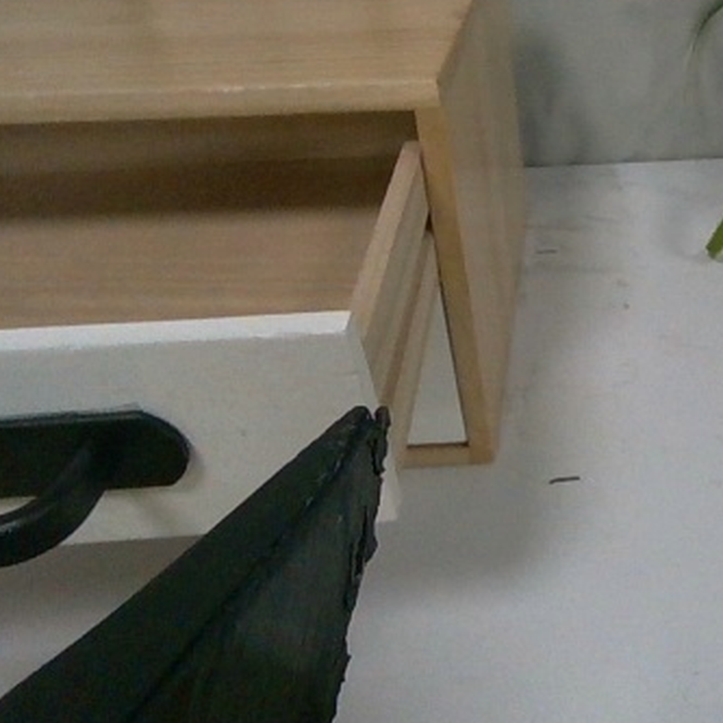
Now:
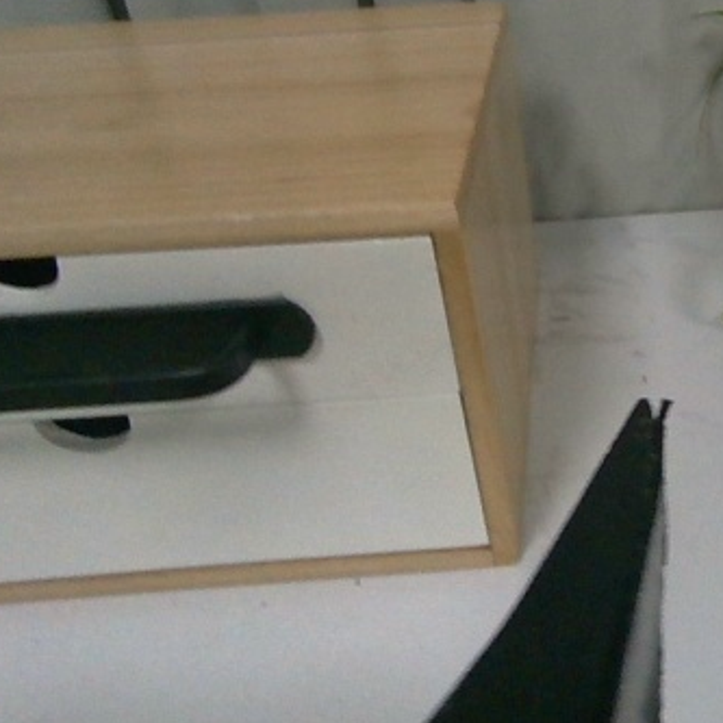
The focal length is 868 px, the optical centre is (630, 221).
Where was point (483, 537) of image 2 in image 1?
[462, 435]
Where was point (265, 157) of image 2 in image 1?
[257, 45]
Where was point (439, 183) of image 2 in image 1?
[422, 65]
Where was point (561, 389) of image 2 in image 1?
[543, 314]
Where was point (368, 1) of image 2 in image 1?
out of view
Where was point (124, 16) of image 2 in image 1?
out of view
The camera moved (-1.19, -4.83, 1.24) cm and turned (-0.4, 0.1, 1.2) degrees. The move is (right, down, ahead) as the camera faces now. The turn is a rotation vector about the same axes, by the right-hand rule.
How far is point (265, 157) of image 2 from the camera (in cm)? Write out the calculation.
Match in image 1: (257, 45)
Lens distortion: small
With the camera's turn undone = (257, 45) rotated by (0.4, -0.1, -1.2) degrees = (251, 46)
Shift in y = 46 - 157 = -111 px
Pixels from centre = 46 - 221 = -175 px
Depth = (focal length * move down - pixels from centre * move ahead) / shift = (868 * (-4.83) - (-175) * 1.24) / (-111) = (-4192.44 - (-217)) / (-111) = -3975.44 / (-111) = 35.8 cm
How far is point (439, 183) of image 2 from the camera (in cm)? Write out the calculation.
Match in image 1: (422, 65)
Lens distortion: small
With the camera's turn undone = (422, 65) rotated by (0.4, -0.1, -1.2) degrees = (417, 63)
Shift in y = 63 - 183 = -120 px
Pixels from centre = 63 - 221 = -158 px
Depth = (focal length * move down - pixels from centre * move ahead) / shift = (868 * (-4.83) - (-158) * 1.24) / (-120) = (-4192.44 - (-195.92)) / (-120) = -3996.52 / (-120) = 33.3 cm
